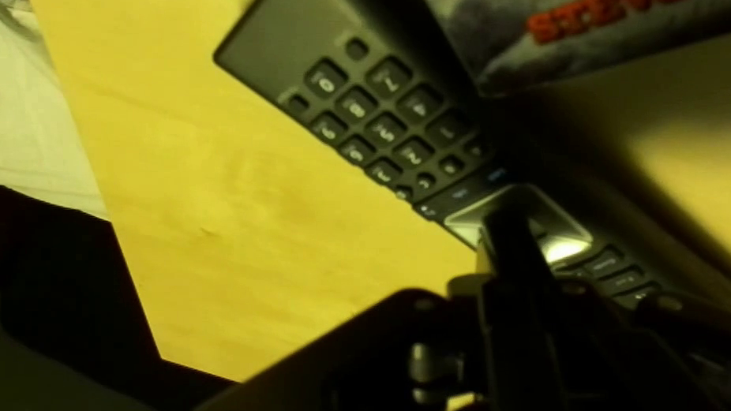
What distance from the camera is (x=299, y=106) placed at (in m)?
0.155

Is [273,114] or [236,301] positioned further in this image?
[236,301]

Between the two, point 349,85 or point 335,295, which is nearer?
point 349,85

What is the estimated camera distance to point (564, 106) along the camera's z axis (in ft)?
0.544

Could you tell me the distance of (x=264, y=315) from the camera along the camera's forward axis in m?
0.322

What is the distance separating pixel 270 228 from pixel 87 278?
2063mm

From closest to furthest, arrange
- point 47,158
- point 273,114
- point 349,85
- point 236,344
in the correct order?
point 349,85
point 273,114
point 236,344
point 47,158

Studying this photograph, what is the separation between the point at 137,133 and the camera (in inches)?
8.86

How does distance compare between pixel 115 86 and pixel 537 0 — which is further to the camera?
pixel 115 86

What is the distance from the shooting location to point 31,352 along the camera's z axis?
8.170 ft

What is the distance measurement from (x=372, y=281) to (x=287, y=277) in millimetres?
45

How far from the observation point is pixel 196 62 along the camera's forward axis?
0.617 feet

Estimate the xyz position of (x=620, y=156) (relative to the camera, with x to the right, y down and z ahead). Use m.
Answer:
(0.078, -0.015, 0.173)

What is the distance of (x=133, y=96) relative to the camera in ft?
0.684

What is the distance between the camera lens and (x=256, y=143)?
21.1 cm

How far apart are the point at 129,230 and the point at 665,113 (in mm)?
239

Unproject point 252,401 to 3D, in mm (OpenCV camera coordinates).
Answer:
(-18, 31, 93)

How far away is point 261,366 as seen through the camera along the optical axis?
1.256 feet

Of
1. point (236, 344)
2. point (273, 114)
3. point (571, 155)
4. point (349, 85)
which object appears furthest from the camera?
point (236, 344)

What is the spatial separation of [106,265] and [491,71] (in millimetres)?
2101

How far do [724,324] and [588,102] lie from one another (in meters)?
0.075

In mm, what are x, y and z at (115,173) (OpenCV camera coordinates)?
(-105, -14, 250)

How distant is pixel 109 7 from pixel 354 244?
124 mm
